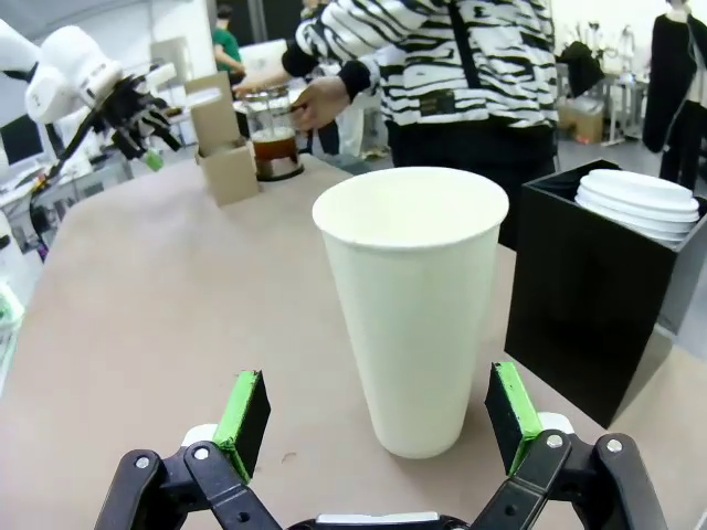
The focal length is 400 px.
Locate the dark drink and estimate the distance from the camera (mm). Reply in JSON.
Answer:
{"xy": [273, 146], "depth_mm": 724}

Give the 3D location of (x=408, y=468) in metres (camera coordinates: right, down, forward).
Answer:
(0.034, 0.123, 0.233)

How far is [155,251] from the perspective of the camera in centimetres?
55.3

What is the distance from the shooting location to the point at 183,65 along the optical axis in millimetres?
4901

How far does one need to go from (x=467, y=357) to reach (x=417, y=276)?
65mm

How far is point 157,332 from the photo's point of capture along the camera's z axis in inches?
15.13

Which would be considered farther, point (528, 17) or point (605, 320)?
point (528, 17)

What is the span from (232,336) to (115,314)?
7.10 inches

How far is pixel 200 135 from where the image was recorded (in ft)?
2.225

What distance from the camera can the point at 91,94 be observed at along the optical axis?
1.698ft

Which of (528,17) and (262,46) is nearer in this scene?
(528,17)

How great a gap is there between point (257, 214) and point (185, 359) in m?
0.315

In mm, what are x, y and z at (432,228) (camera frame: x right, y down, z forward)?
(44, -26, 220)

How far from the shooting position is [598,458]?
7.8 cm

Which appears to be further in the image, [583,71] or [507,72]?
[583,71]

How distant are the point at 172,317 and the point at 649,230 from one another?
0.436 m

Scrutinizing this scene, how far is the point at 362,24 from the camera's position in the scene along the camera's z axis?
0.503 meters

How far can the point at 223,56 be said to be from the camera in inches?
143.63
